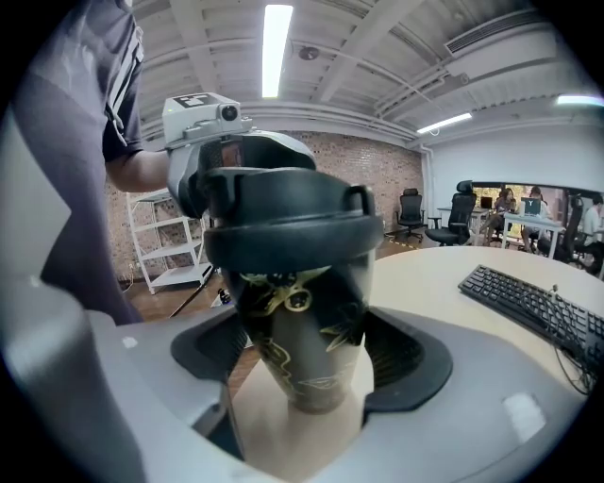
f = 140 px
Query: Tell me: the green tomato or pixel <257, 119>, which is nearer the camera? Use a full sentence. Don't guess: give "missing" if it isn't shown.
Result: missing
Query: How much farther from the camera is pixel <365, 121> than the travel cup located at <302, 331>? Use a full sentence. Don't guess: give "missing" if it isn't shown.
Result: Along the optical axis, pixel <365, 121> is offset behind the travel cup located at <302, 331> by 85.6 inches.
